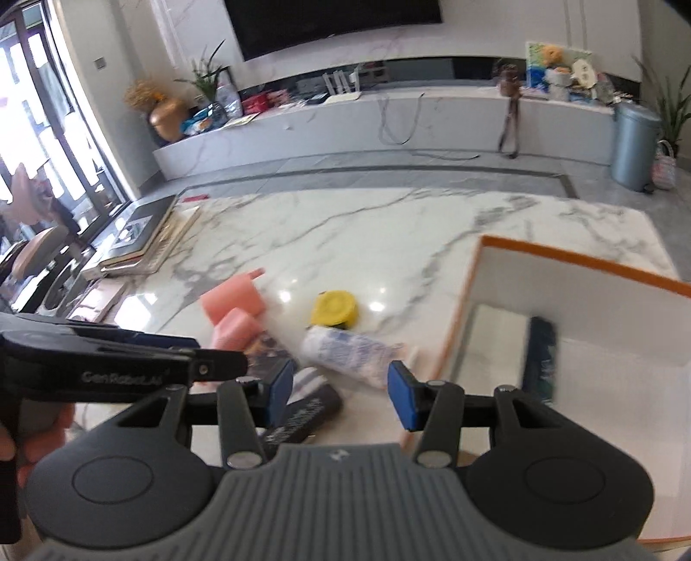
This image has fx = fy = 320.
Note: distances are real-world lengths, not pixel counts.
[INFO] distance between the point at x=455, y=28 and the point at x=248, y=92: 1.4 metres.
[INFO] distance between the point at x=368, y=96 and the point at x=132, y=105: 1.9 metres.
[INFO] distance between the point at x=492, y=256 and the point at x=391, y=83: 1.8 metres.
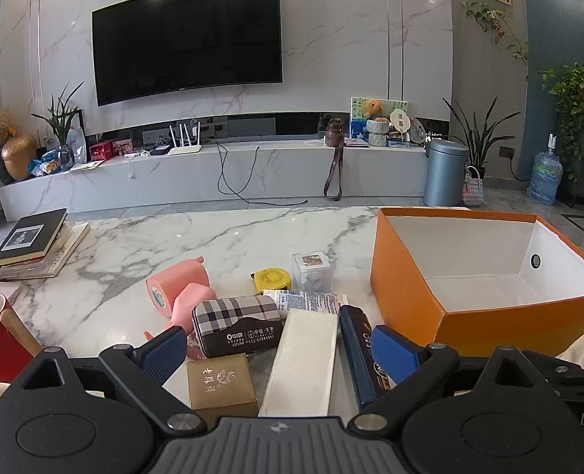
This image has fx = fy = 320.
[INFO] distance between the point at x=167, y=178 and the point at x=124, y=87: 0.7 metres.
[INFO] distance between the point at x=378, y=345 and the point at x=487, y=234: 0.4 metres.
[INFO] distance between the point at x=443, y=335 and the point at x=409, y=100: 2.1 metres.
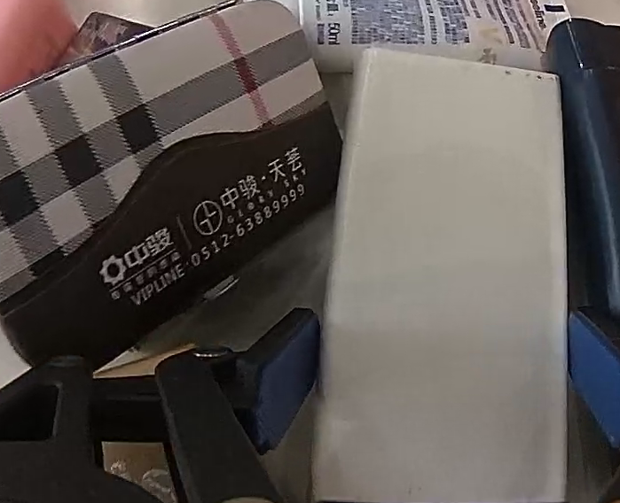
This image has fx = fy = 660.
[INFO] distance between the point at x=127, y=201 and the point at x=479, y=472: 0.1 metres.
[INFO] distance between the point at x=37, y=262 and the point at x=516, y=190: 0.1 metres.
